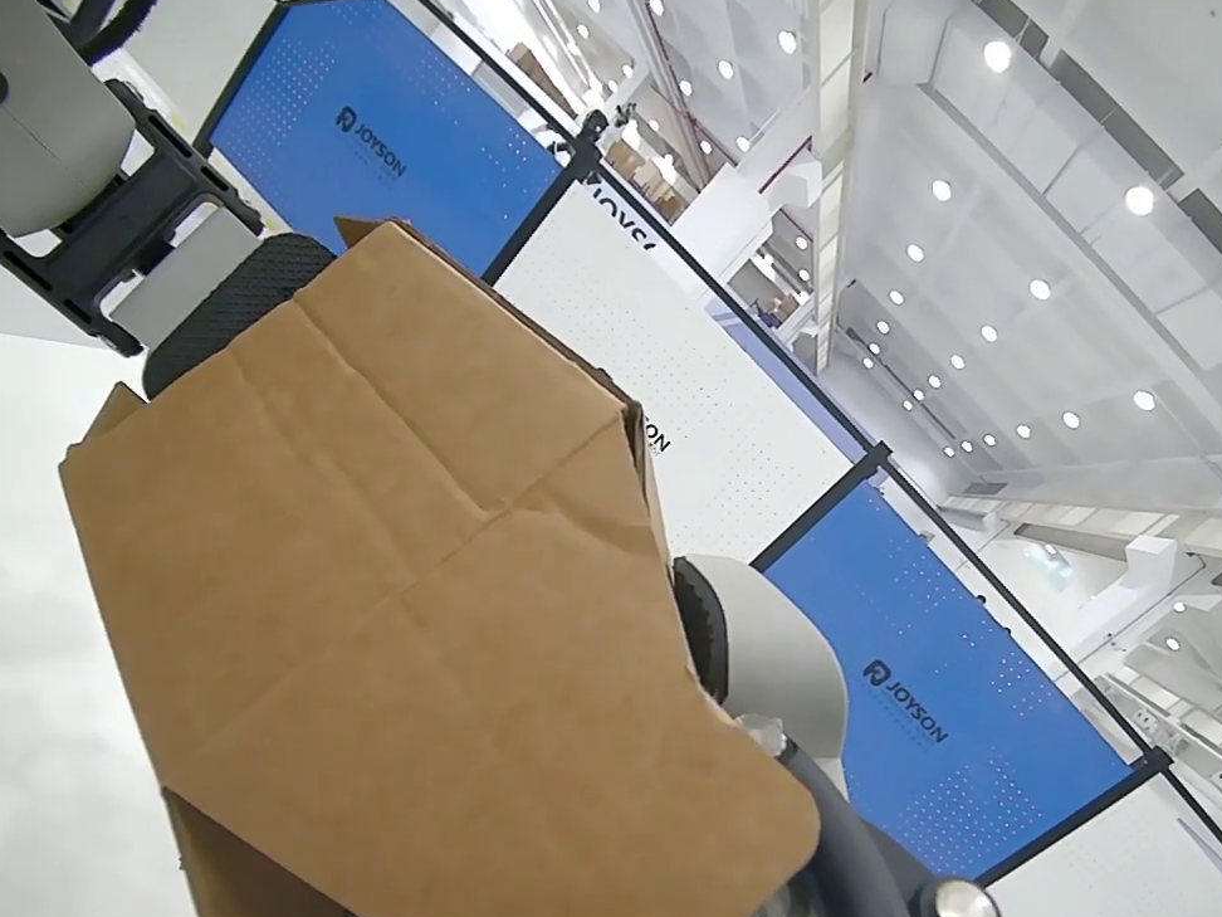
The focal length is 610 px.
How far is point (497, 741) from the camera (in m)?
0.067
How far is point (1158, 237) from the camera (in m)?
3.847
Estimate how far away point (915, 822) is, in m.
2.258
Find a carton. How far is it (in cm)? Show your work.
Position in the image: (377, 554)
Edge pixels: (164, 794), (667, 573)
Apparent size = √((667 - 164)² + (794 - 573)²) = 549 px
True size ≈ 6.5 cm
Depth = focal length × true size / apparent size = 610 × 6.5 / 549 = 7.2 cm
